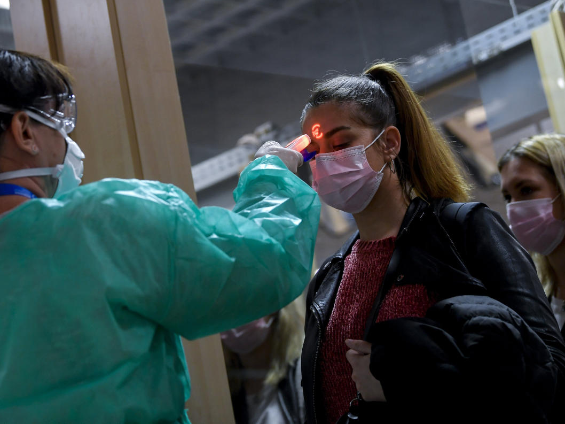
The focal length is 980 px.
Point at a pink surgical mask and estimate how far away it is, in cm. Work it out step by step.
Position in the image: (346, 178)
Endpoints: (313, 177), (382, 178)
Span in pixels = sqrt((382 - 313)^2 + (178 - 177)^2) = 69 px
Physical span: about 11.5 cm
Depth = focal length * physical span / span in pixels = 980 * 11.5 / 69 = 163.3 cm
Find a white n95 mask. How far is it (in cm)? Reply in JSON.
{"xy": [52, 121], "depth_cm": 136.0}
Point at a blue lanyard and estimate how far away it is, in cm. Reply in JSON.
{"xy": [0, 191], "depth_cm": 128.9}
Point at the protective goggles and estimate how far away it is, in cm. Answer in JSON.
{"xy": [40, 115], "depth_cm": 134.6}
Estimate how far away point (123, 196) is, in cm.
124.9
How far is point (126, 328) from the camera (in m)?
1.236
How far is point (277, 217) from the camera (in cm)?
132.0
